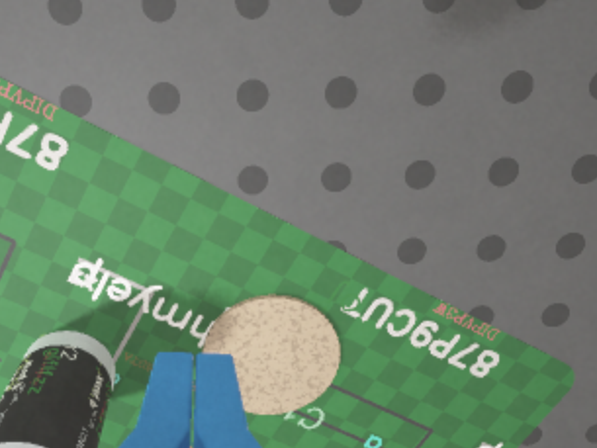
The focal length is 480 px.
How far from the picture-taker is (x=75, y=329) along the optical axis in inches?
11.77

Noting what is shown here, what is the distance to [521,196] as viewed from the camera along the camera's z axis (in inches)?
12.74

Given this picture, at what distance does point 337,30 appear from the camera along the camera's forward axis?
263mm

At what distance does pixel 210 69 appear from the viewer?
0.256 m

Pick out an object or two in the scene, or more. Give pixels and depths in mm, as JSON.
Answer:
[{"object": "coaster", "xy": [276, 351], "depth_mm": 328}]

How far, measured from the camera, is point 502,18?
279 millimetres

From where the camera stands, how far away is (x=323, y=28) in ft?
0.856

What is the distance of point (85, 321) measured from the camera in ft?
0.978

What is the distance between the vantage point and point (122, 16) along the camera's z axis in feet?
0.775
